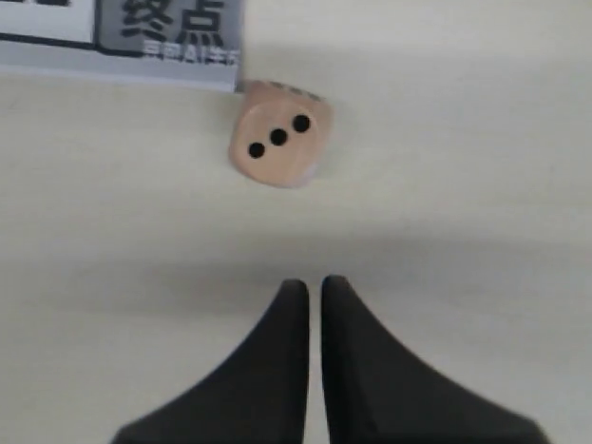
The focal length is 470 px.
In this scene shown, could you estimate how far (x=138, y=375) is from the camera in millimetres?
202

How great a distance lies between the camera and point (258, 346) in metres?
0.084

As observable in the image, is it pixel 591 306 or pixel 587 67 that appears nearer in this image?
pixel 587 67

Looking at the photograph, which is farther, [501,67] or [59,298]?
[59,298]

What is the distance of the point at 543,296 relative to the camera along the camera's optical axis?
0.193 meters

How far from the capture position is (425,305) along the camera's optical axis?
19.3cm

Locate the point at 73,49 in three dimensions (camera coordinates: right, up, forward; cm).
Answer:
(-7.6, 5.9, 16.0)

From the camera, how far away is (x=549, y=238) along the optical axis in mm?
186

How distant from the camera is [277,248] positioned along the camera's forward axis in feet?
0.606

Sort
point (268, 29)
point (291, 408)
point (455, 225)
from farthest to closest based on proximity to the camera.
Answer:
1. point (455, 225)
2. point (268, 29)
3. point (291, 408)

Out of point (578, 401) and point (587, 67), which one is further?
point (578, 401)

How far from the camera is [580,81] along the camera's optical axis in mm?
167

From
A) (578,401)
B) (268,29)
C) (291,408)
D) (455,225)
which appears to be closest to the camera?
(291,408)

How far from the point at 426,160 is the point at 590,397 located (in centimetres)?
13.2

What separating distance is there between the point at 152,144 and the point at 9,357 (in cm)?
11.1

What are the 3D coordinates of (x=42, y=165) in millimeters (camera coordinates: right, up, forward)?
(-93, 21, 172)

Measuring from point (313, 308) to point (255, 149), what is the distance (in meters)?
0.075

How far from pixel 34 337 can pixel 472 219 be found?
18.1 cm

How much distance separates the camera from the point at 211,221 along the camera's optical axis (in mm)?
180

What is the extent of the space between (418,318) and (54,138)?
15.6cm

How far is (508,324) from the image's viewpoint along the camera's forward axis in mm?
197

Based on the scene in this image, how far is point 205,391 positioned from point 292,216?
0.377 feet

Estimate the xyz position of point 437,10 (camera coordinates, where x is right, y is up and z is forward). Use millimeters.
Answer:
(48, 72, 159)
